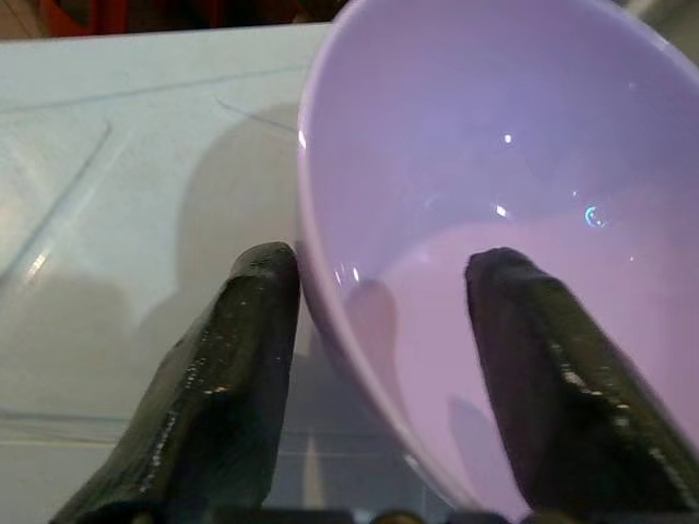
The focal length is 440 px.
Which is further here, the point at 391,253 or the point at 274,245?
the point at 391,253

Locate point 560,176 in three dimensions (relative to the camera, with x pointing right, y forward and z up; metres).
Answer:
(0.076, 0.158, 0.028)

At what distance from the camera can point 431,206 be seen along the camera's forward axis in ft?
0.515

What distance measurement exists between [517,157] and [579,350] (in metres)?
0.108

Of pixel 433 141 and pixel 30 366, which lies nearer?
pixel 30 366

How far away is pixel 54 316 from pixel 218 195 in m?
0.057

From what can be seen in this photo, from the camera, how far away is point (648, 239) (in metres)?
0.155

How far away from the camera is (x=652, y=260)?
154 mm

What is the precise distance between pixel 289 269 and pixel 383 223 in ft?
0.212

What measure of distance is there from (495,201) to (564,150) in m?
0.029

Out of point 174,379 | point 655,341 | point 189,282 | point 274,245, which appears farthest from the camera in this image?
point 655,341

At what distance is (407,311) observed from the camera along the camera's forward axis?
13.7cm

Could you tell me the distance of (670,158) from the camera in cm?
14.6

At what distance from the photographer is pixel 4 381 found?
0.322 ft

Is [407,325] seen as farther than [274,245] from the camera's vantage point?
Yes

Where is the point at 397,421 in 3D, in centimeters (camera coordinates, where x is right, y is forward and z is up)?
(0.9, 8.0, -3.1)

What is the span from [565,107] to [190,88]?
0.431ft

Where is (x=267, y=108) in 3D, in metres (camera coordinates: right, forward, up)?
(-0.031, 0.168, 0.055)

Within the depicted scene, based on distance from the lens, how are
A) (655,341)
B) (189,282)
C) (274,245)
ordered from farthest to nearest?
(655,341), (189,282), (274,245)

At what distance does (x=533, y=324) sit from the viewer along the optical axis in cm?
7.0

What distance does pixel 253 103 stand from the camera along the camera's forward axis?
0.550 feet

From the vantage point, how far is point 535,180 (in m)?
0.159

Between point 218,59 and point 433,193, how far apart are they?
100mm
